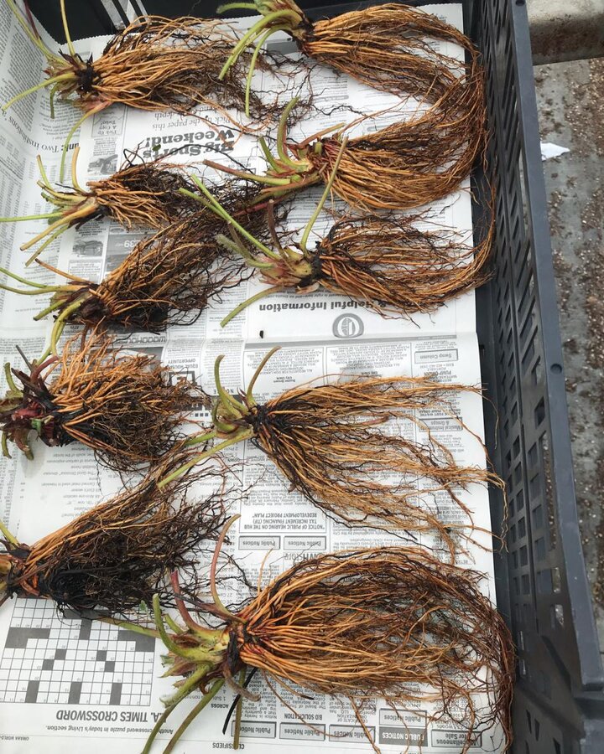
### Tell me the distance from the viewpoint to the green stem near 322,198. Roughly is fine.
Depth: 594 millimeters.

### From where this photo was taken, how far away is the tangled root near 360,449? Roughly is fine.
Depth: 590 millimeters.

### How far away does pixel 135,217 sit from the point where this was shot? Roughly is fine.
670 millimeters or so.

